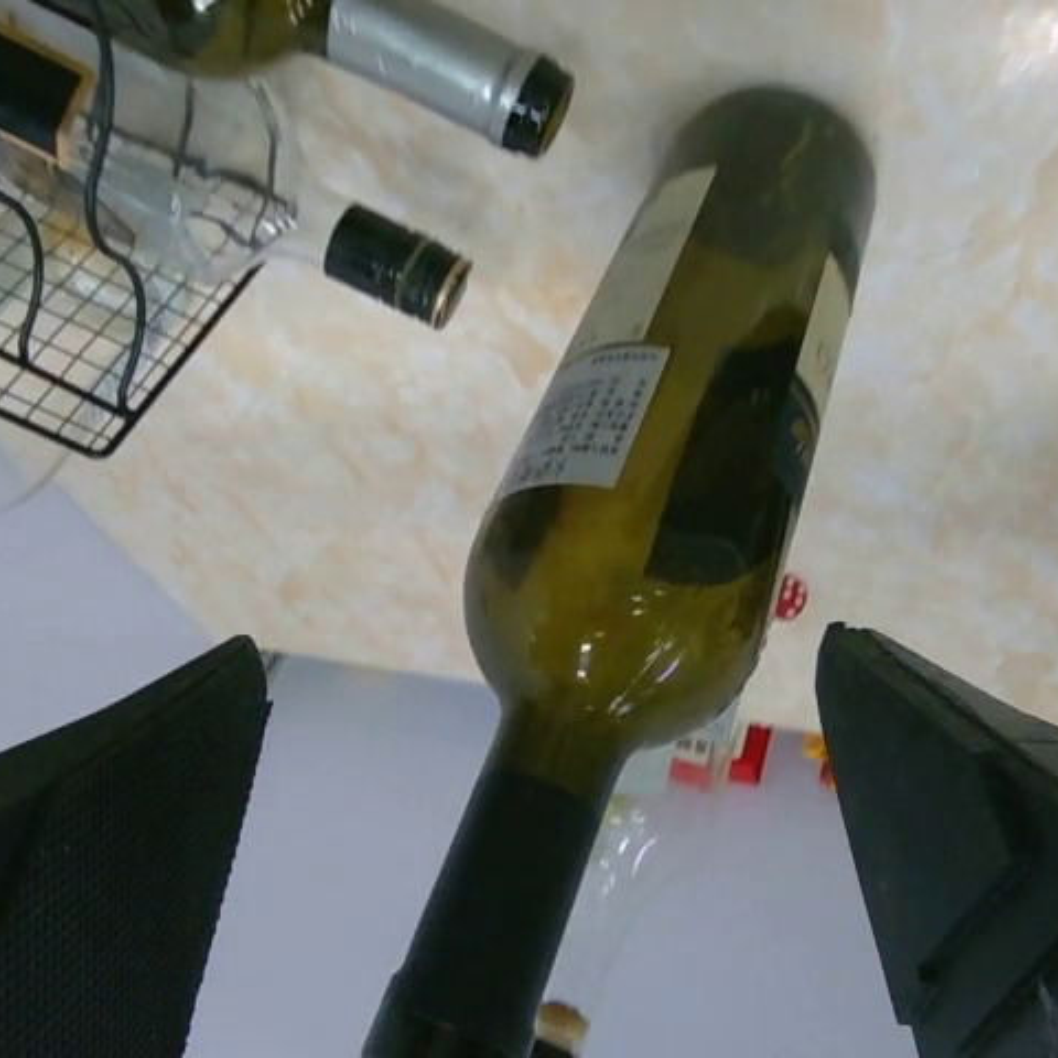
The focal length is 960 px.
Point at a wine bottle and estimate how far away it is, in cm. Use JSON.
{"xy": [624, 560], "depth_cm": 20.1}
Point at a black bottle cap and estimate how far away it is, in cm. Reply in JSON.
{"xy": [547, 89], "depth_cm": 26.9}
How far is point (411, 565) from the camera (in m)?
0.638
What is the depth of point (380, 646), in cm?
76.2
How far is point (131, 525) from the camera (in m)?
0.742
